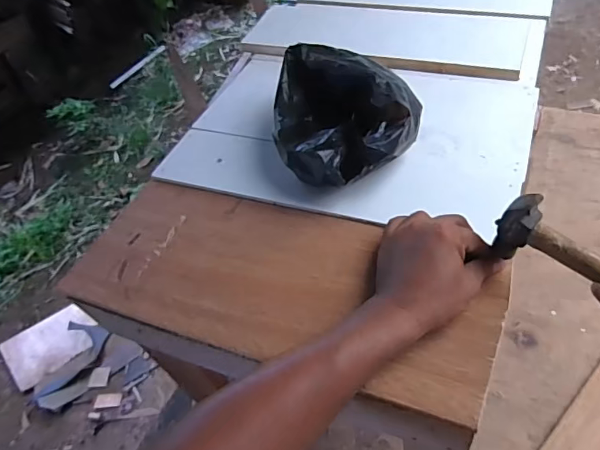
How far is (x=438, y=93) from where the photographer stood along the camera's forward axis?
623 mm

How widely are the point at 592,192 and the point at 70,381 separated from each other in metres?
1.859

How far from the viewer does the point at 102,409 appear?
5.891 ft

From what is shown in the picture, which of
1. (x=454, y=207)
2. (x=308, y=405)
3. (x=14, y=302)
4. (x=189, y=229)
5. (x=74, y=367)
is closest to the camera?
(x=308, y=405)

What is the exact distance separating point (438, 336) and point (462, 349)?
0.024 metres

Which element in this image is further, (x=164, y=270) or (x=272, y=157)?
(x=272, y=157)

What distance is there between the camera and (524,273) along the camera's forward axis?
887 millimetres

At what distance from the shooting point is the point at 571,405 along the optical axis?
75.7 centimetres

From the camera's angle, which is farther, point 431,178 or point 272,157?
point 272,157

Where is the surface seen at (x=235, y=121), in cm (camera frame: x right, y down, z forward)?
(-8.9, -15.0, 66.8)

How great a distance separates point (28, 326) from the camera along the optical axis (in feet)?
6.833

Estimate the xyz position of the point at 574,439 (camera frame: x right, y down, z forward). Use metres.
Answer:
(0.432, 0.335, 0.707)

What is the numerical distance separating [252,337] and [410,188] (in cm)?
23.9

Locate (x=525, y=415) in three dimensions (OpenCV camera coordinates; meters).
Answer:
(0.386, 0.322, 0.772)

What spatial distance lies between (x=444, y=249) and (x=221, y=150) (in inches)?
14.02

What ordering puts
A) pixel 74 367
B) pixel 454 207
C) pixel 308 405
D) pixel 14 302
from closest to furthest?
pixel 308 405 → pixel 454 207 → pixel 74 367 → pixel 14 302

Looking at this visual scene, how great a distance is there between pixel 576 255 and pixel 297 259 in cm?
26.7

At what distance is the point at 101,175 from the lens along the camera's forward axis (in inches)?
104.22

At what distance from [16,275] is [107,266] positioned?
196.3 cm

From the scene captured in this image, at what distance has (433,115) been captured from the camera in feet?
1.963

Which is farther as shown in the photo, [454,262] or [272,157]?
[272,157]

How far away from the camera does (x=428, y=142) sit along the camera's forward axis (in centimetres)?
56.6

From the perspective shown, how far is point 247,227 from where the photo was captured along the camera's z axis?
545 millimetres
